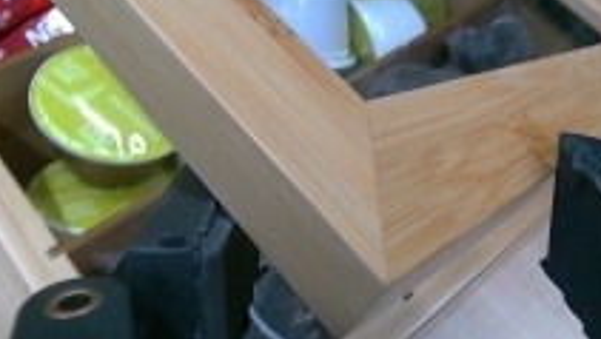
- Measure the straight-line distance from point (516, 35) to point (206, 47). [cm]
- 18.8 cm
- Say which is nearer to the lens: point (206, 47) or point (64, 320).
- point (64, 320)
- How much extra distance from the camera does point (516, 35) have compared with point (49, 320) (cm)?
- 17.7 cm
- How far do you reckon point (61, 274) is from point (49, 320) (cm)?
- 11.5 cm
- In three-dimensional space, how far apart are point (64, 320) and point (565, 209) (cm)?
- 6.7 cm
